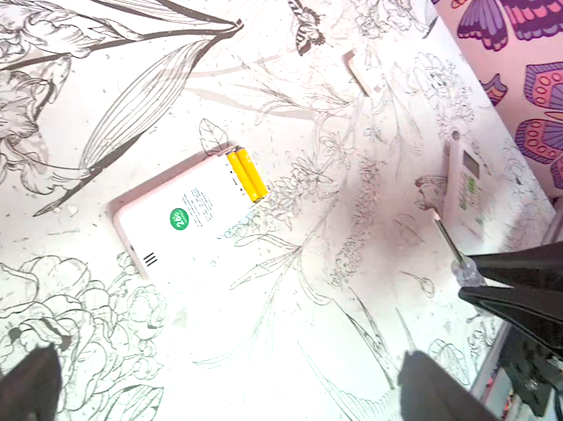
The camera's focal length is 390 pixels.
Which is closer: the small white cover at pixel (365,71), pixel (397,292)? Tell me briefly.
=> Pretty sure it's pixel (397,292).
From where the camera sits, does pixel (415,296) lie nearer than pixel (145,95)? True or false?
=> False.
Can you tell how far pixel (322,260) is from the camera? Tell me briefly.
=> About 37.9 centimetres.
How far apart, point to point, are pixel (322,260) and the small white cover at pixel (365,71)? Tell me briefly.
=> Approximately 25.4 centimetres.
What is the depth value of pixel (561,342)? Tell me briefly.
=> Approximately 29.7 centimetres.
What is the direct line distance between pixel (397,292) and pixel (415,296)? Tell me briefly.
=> Looks like 2.7 centimetres.
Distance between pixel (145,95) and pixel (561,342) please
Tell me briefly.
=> Roughly 33.6 centimetres in a straight line.
